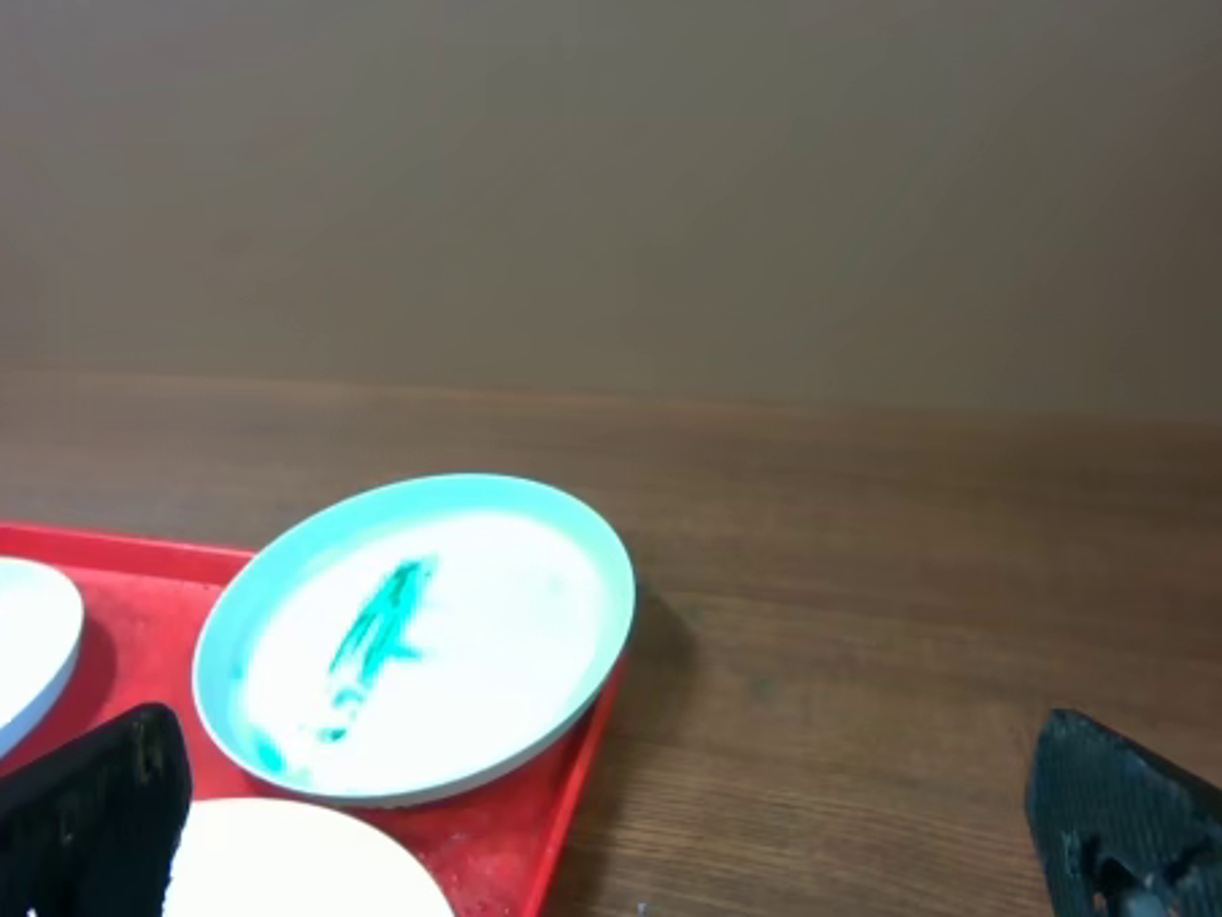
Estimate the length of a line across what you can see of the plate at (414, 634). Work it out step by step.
Real size ~ 18.0 cm
Edges: (213, 742), (617, 540)
Apparent size = sqrt((617 - 213)**2 + (742 - 540)**2) = 452 px
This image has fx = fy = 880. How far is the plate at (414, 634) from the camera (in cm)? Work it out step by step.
Depth = focal length * real size / apparent size = 880 * 18.0 / 452 = 35.0 cm
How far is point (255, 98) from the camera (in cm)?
61.2
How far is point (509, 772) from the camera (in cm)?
32.1
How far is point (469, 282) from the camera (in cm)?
63.5
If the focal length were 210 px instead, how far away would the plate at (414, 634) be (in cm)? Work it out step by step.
Depth = focal length * real size / apparent size = 210 * 18.0 / 452 = 8.4 cm
